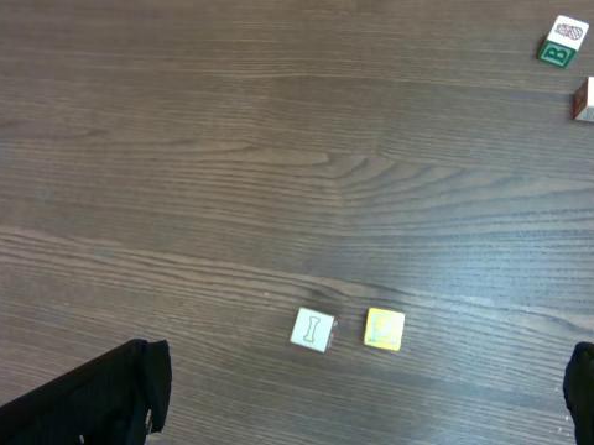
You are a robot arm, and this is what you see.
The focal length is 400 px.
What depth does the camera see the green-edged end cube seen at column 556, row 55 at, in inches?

15.2 in

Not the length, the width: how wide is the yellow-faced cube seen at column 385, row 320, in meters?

0.028 m

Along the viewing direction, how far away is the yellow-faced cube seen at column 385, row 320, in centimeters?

32.7 cm

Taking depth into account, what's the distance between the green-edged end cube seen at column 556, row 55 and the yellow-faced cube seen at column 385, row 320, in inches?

11.9 in

